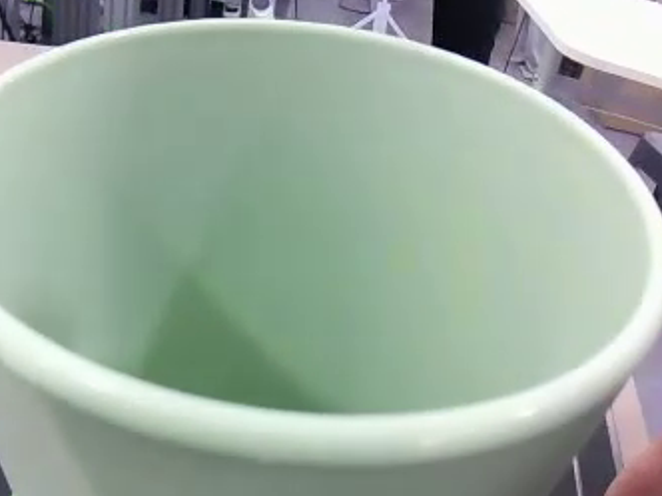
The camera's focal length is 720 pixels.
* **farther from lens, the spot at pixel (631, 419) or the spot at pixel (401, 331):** the spot at pixel (631, 419)
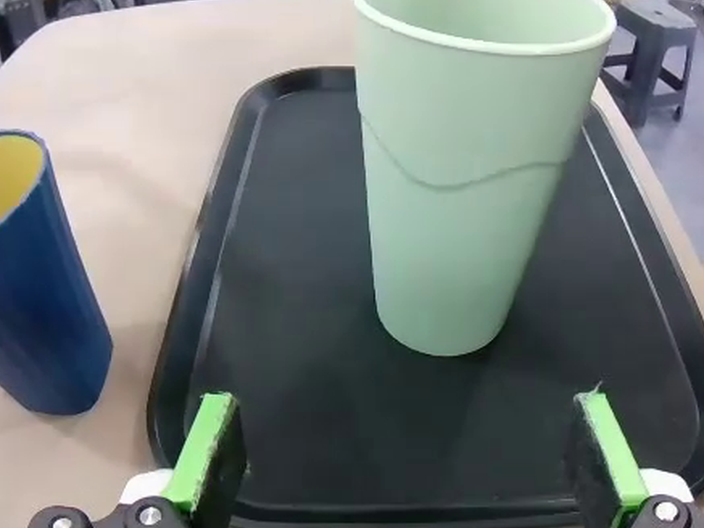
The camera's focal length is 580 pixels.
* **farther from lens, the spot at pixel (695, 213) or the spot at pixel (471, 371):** the spot at pixel (695, 213)
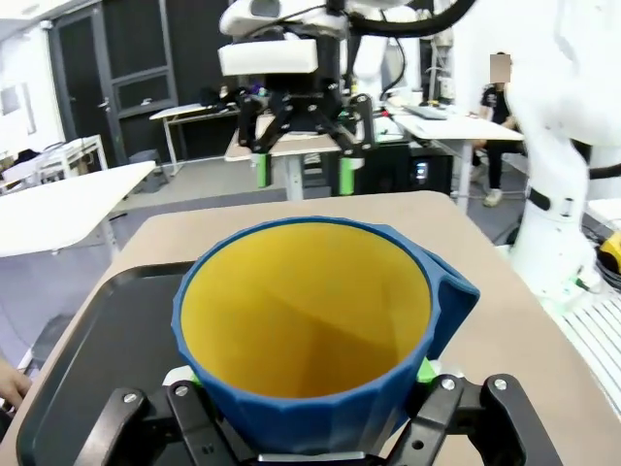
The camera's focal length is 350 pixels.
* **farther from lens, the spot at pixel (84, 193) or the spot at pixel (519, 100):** the spot at pixel (84, 193)
